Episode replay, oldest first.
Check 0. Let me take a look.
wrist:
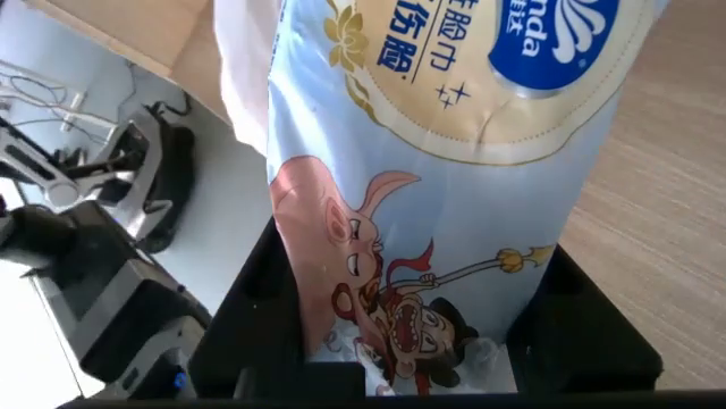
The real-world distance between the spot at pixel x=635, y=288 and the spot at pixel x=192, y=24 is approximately 764 mm.
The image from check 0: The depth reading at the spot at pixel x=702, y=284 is 281 mm.
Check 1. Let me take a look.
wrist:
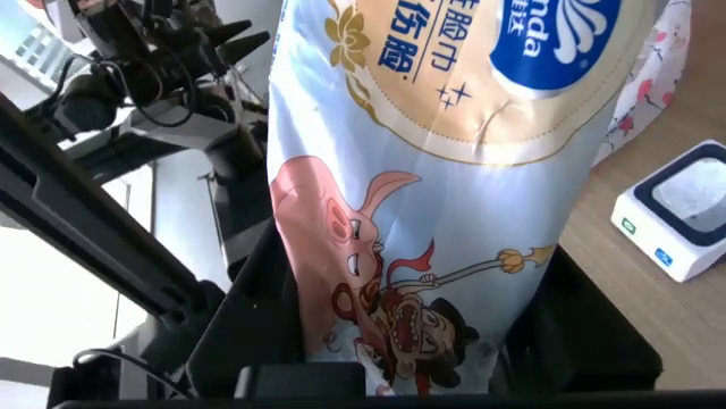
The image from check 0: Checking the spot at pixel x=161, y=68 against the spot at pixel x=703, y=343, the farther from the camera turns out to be the spot at pixel x=161, y=68.
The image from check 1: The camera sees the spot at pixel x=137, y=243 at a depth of 297 mm.
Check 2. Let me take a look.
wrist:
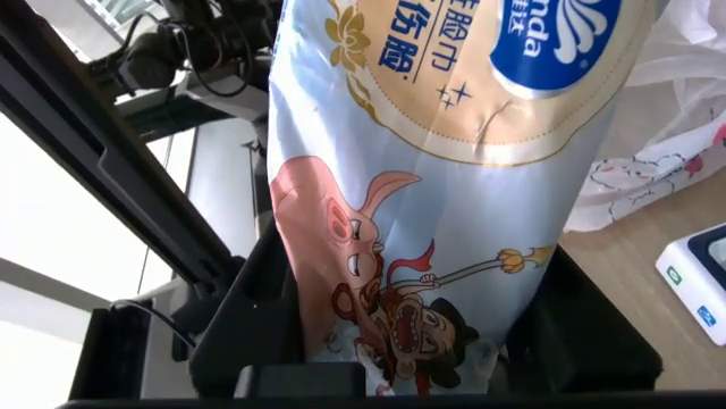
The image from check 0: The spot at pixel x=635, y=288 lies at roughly 298 mm from the camera.
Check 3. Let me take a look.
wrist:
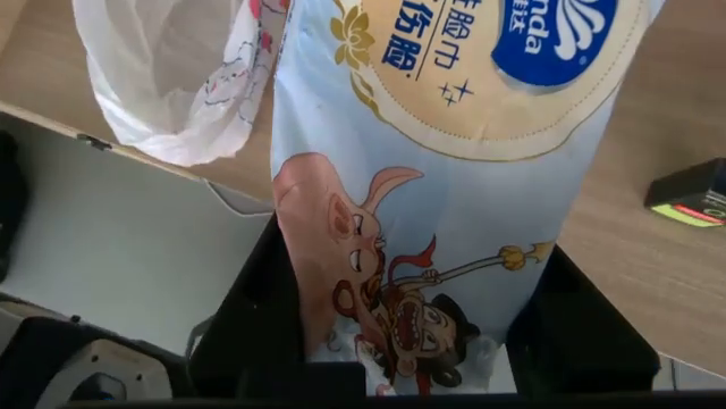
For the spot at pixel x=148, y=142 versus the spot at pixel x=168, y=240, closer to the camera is the spot at pixel x=148, y=142.
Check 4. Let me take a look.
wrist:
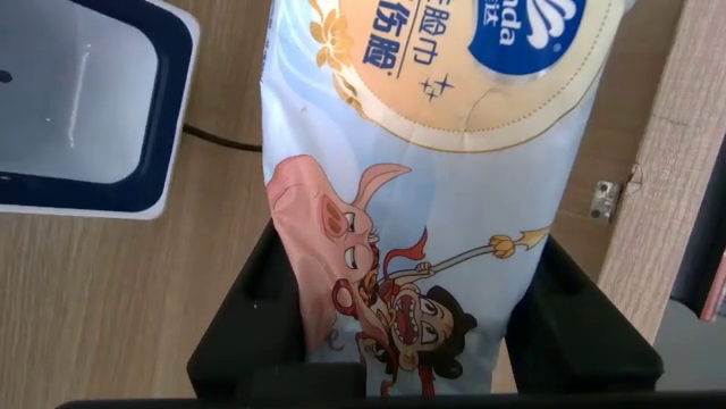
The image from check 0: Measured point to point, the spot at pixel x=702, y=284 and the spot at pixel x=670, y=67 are 183 mm apart.
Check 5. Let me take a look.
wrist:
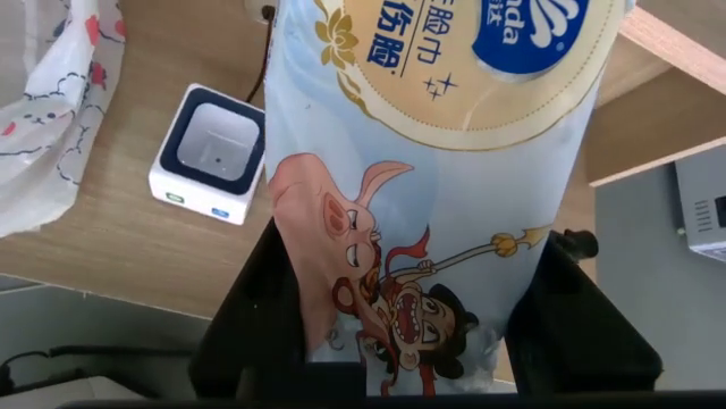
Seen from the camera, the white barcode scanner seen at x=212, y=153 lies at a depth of 366 mm.
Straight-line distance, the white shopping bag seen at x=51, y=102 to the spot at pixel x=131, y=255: 153 mm.
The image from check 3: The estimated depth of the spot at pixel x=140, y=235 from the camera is 1302 mm.
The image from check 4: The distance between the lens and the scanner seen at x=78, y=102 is 144 mm.
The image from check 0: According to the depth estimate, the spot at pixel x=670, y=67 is 320 mm from the camera.
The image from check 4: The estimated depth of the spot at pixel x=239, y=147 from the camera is 272 mm.
